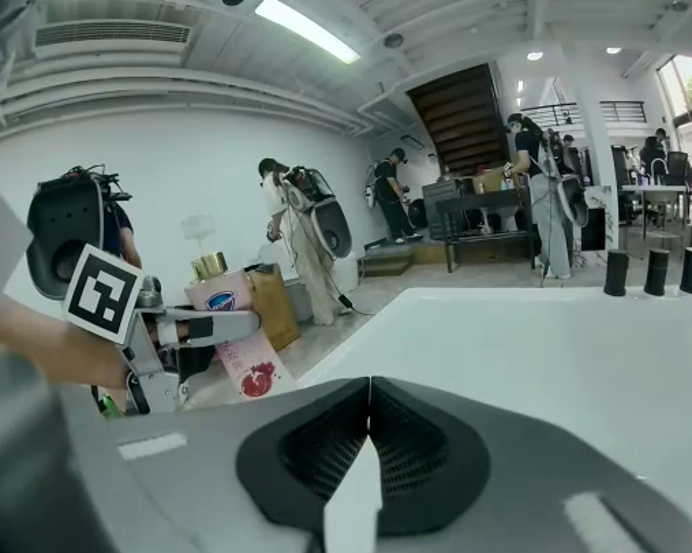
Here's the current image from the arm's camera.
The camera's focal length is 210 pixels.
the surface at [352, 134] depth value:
3.22 m
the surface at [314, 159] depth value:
2.80 m
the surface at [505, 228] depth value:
2.06 m
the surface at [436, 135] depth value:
2.97 m
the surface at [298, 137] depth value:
2.57 m
